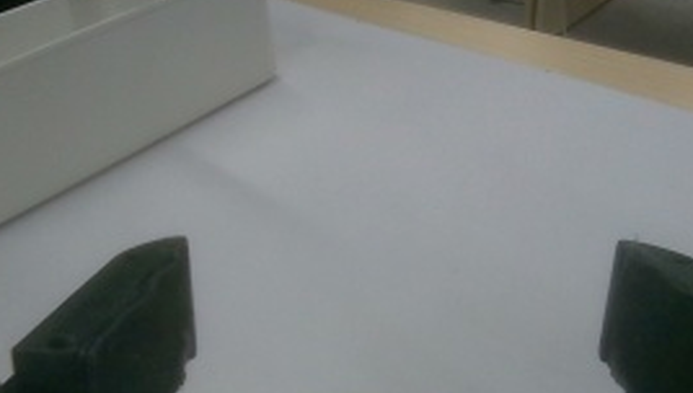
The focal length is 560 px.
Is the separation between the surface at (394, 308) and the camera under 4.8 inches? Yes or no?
no

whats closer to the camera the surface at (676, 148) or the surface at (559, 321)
Between the surface at (676, 148) and the surface at (559, 321), the one that comes first in depth is the surface at (559, 321).

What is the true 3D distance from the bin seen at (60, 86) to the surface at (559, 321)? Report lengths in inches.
The straight-line distance between the bin seen at (60, 86) and the surface at (559, 321) is 12.4 inches.

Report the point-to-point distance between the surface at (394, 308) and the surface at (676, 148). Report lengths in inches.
The segment joining the surface at (394, 308) and the surface at (676, 148) has a length of 7.9 inches.

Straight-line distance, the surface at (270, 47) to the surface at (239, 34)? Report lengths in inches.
Measured in 3D, the distance from the surface at (270, 47) to the surface at (239, 34) is 1.3 inches.

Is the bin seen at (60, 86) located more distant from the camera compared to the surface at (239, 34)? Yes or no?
no

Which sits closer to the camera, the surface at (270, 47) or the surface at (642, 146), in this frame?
When the surface at (270, 47) and the surface at (642, 146) are compared by distance to the camera, the closer is the surface at (642, 146).

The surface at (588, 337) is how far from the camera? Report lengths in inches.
The surface at (588, 337) lies at roughly 9.6 inches from the camera.

